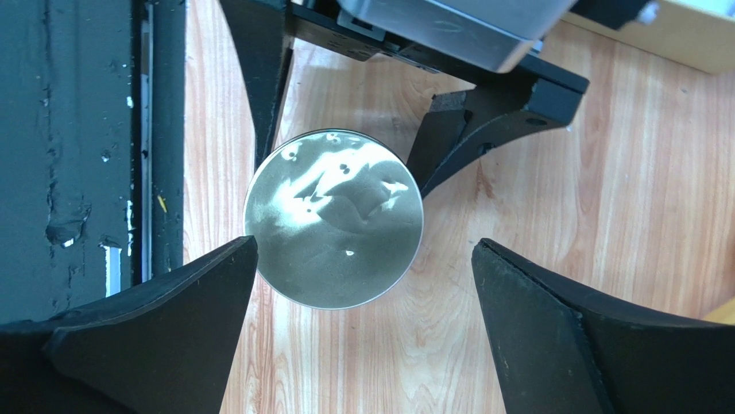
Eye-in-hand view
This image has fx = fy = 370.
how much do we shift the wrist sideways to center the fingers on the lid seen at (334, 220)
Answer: Left 1.2 centimetres.
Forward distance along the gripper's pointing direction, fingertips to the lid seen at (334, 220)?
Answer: 1.8 centimetres.
